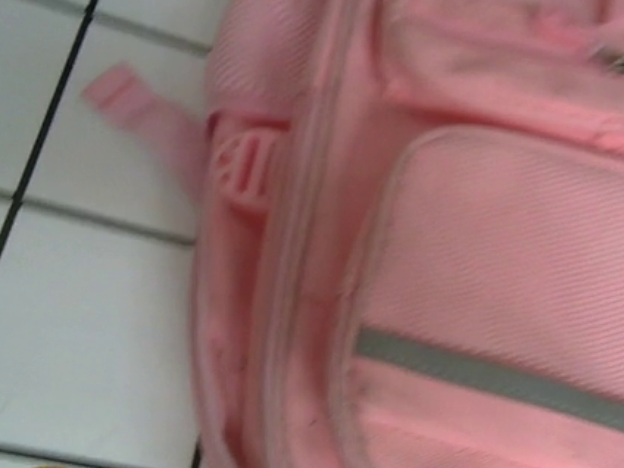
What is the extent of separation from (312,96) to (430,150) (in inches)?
2.15

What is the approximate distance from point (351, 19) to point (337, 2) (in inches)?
0.45

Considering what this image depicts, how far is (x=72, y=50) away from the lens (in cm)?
28.8

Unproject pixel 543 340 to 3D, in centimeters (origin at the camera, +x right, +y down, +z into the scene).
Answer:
(7.5, 3.5, 18.2)

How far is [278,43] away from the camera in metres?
0.255

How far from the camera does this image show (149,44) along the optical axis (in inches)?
11.71

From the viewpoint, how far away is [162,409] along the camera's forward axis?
0.242 metres

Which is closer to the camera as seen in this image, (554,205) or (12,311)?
(554,205)

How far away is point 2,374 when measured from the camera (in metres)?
0.234

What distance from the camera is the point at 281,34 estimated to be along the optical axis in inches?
10.10

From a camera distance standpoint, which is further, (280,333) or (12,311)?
(12,311)

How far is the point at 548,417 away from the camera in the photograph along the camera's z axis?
0.561ft

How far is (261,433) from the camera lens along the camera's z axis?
19.1 cm

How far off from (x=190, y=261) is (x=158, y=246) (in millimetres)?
16

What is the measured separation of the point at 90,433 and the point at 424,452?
0.461ft

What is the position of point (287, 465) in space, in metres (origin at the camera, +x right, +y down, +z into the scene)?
(-0.008, 0.073, 0.179)

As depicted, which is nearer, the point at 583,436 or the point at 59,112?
the point at 583,436

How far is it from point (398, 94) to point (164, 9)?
0.143 m

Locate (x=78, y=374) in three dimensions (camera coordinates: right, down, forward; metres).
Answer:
(-0.095, 0.058, 0.240)

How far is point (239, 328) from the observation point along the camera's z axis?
0.730 ft

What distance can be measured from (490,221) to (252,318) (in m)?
0.094
